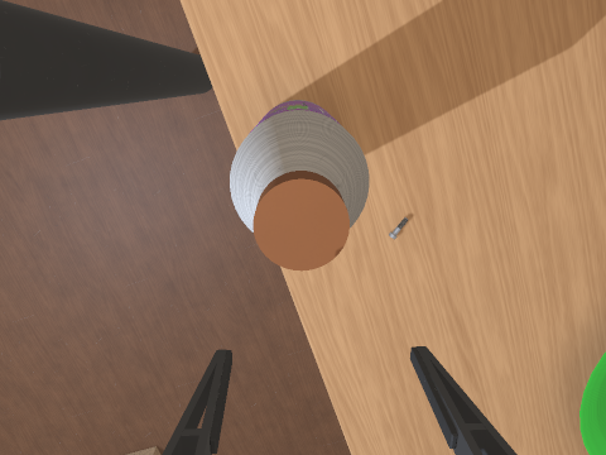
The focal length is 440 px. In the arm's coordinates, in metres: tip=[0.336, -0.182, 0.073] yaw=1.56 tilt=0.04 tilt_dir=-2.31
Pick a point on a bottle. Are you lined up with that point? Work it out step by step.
Bottle: pixel (299, 200)
Going straight down, the gripper lands at: (311, 248)
Gap right in the picture: about -0.005 m
Gap up in the picture: about 0.038 m
Picture right, in the arm's axes = (cos(yaw), sin(yaw)) = (cos(1.56), sin(1.56)) = (0.011, 1.000)
Picture up, in the arm's axes = (-sin(yaw), cos(yaw)) = (-1.000, 0.011)
Move = gap right * picture right + gap up * picture up = -0.005 * (0.011, 1.000) + 0.038 * (-1.000, 0.011) = (-0.038, -0.005) m
Target = tip + move = (0.336, -0.182) + (-0.038, -0.005) = (0.298, -0.187) m
Length of the move = sqrt((-0.038)^2 + (-0.005)^2) = 0.038 m
Lined up (within 0.02 m)? 0.038 >= 0.02, so no
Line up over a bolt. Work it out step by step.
Bolt: pixel (398, 229)
Going straight down, the gripper lands at: (311, 248)
Gap right in the picture: about 0.071 m
Gap up in the picture: about -0.034 m (measured in the arm's xy plane; from this camera angle, the point appears above the landing spot)
Picture right, in the arm's axes = (cos(yaw), sin(yaw)) = (cos(1.56), sin(1.56)) = (0.011, 1.000)
Picture up, in the arm's axes = (-sin(yaw), cos(yaw)) = (-1.000, 0.011)
Move = gap right * picture right + gap up * picture up = 0.071 * (0.011, 1.000) + (-0.034) * (-1.000, 0.011) = (0.035, 0.071) m
Target = tip + move = (0.336, -0.182) + (0.035, 0.071) = (0.371, -0.111) m
Length of the move = sqrt(0.035^2 + 0.071^2) = 0.079 m
Already lined up (within 0.02 m)? 0.079 >= 0.02, so no
